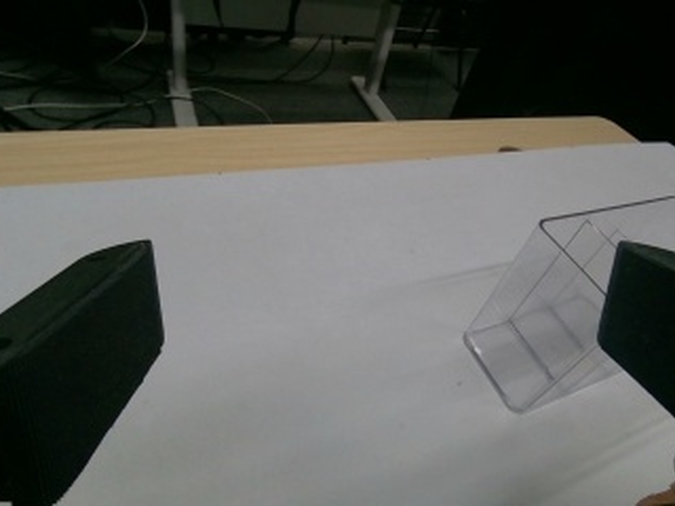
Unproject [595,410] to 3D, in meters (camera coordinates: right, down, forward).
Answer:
(0.162, 0.098, 0.280)

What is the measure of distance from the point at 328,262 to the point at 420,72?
2094 mm

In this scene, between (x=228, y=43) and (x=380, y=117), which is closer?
(x=380, y=117)

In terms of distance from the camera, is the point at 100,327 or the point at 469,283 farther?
the point at 469,283

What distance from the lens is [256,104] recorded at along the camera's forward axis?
1.696 meters

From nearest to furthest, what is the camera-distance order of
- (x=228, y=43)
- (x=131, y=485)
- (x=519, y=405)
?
(x=131, y=485) → (x=519, y=405) → (x=228, y=43)

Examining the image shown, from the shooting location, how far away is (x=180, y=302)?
27.8 cm

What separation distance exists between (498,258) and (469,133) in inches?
9.15

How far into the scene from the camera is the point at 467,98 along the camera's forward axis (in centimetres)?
149.9

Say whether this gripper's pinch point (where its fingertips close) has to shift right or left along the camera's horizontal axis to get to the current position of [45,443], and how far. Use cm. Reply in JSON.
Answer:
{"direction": "left", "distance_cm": 5.1}

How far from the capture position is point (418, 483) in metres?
0.229

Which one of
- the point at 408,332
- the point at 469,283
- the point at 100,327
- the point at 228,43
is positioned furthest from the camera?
the point at 228,43

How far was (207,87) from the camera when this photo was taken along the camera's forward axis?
1696 mm

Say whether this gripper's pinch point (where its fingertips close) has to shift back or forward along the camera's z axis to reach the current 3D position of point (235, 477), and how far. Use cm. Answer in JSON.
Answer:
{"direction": "forward", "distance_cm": 10.2}

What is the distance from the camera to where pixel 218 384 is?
246mm

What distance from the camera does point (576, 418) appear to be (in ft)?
0.897

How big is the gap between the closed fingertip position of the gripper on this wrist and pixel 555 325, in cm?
15.5

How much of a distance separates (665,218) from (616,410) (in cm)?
12.5

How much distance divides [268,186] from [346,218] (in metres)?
0.068

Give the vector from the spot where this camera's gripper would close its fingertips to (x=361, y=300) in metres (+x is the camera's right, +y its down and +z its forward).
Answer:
(0.004, 0.024, 0.193)

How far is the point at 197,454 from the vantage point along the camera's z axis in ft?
0.722

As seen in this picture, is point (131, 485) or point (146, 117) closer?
point (131, 485)

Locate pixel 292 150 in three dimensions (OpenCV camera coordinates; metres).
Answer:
(-0.044, -0.099, 0.447)

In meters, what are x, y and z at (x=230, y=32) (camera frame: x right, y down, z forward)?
(-0.457, -0.947, 1.973)

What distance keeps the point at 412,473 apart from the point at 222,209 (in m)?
0.219

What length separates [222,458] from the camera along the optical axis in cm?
22.1

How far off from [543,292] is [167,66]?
1859 millimetres
